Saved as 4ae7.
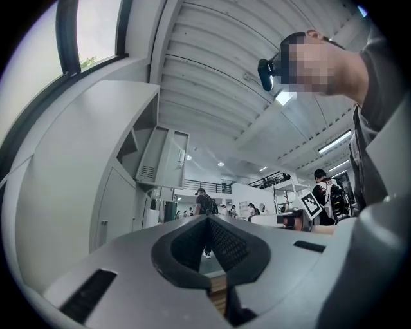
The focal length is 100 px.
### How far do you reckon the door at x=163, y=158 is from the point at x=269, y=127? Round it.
~89 in

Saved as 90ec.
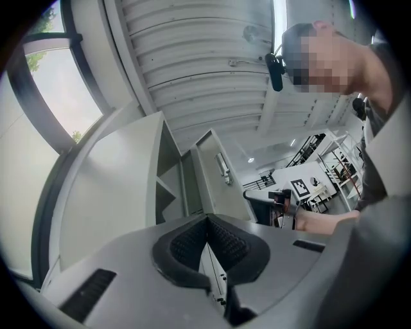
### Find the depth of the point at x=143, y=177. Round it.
~6 in

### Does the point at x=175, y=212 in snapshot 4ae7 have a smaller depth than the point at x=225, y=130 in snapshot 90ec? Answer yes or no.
no

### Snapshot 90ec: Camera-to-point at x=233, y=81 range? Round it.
~44 in

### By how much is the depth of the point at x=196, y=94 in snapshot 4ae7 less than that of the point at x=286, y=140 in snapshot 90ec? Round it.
23 in

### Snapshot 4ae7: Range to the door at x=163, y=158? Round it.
~21 in

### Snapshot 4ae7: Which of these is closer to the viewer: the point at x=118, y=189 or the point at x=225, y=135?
the point at x=118, y=189

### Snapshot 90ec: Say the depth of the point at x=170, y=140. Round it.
~18 in

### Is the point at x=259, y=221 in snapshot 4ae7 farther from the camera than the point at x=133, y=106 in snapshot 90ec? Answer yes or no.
no

